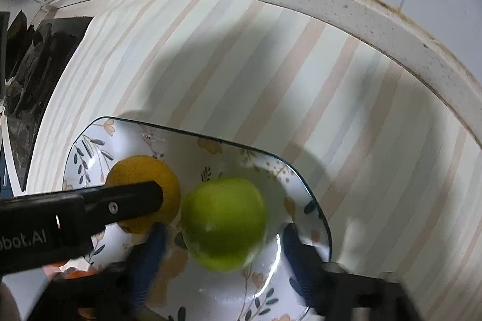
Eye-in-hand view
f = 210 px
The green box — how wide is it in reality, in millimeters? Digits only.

Not visible.

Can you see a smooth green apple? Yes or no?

Yes.

